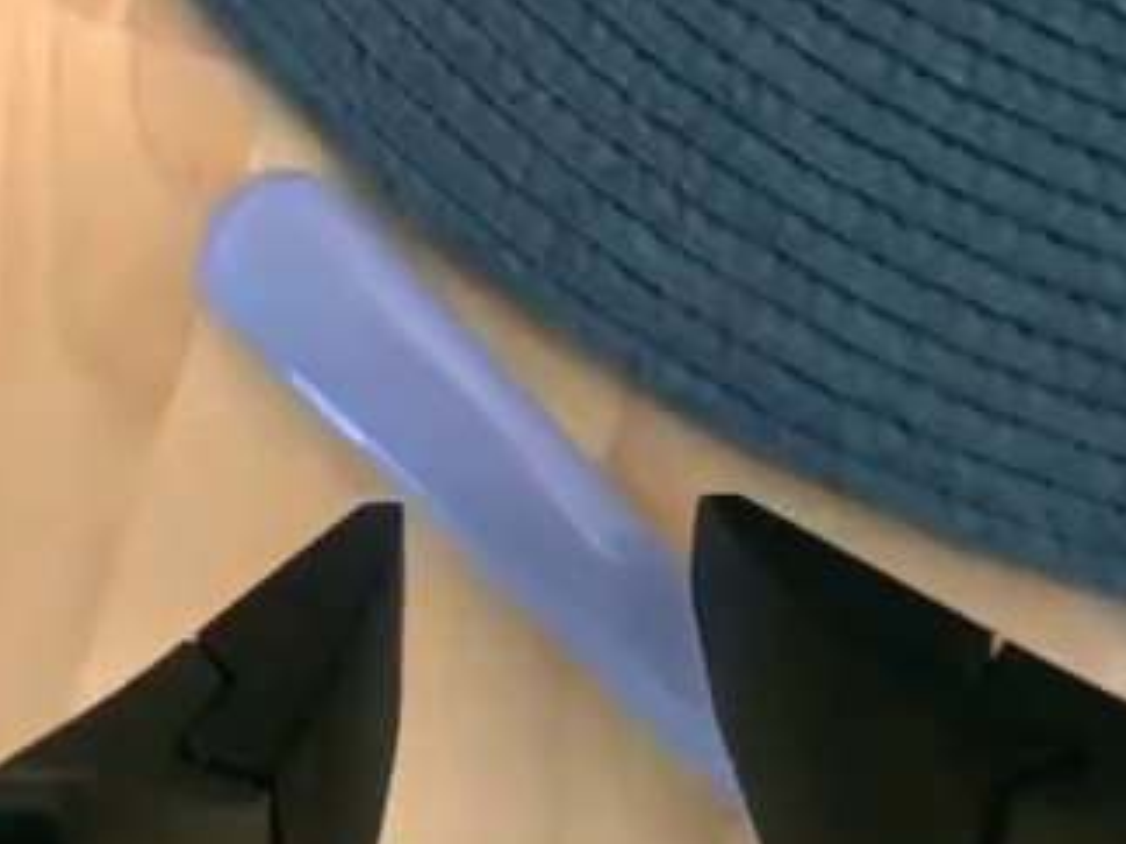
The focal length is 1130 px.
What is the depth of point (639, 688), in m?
0.118
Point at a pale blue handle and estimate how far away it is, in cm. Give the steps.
Pixel: (312, 287)
Edge pixels: (451, 529), (555, 426)
Size in the image = √((555 − 451)² + (529 − 426)²) = 146 px
True size ≈ 1.5 cm
Depth = focal length × true size / size in the image = 1130 × 1.5 / 146 = 11.6 cm
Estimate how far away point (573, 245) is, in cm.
11.6
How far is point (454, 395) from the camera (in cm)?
11.7
